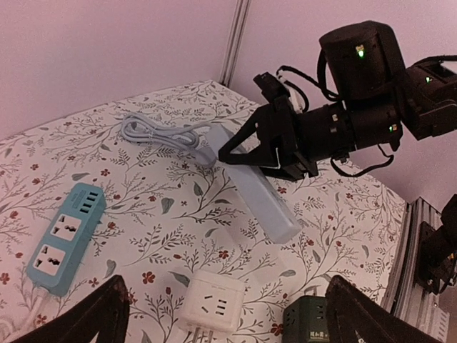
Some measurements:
For an observer opposite the camera and looking at it, does the adapter located at 56,259 appear to the right of the white plug located at 210,312? Return JSON.
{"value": "yes"}
Sweeping the adapter located at 56,259 away from the white plug located at 210,312 means moving it which way in the image, right or left? Return JSON.
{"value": "left"}
Plotting raw top-origin pixel (x, y) centers on a standard y-up chart, which point sits nearer the chart's bottom, the adapter located at 56,259 or the white plug located at 210,312? Return JSON.
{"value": "the adapter"}
